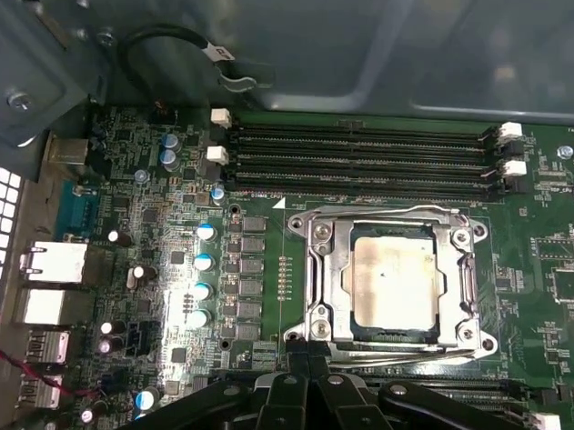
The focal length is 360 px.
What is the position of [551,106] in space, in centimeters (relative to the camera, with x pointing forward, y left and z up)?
(19.1, -14.1, 5.8)

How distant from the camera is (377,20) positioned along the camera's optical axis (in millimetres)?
140

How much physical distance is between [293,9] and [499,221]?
0.485ft

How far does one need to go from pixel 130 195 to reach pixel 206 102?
6.5cm

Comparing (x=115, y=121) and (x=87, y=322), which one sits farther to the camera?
(x=115, y=121)

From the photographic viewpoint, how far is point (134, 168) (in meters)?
0.192

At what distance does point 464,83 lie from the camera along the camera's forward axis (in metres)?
0.175

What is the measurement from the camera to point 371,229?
0.183 m

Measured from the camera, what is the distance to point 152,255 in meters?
0.181

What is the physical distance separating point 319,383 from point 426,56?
140mm

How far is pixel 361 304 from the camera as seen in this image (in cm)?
17.1

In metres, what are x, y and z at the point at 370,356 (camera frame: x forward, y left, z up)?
(0.171, -0.040, -0.068)

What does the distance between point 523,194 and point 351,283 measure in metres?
0.096

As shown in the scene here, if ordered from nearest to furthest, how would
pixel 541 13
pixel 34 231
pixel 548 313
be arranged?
pixel 541 13, pixel 34 231, pixel 548 313

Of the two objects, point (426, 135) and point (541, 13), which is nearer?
point (541, 13)

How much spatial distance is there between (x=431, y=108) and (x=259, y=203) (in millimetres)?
108

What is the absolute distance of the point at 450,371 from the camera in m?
0.171

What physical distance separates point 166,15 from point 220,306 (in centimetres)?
12.9

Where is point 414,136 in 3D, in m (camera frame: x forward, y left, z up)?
(0.196, -0.069, 0.043)

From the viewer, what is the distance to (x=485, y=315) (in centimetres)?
17.9

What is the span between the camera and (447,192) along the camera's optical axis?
0.629 ft

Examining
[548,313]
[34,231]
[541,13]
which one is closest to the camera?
[541,13]

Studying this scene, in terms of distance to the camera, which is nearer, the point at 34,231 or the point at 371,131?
the point at 34,231
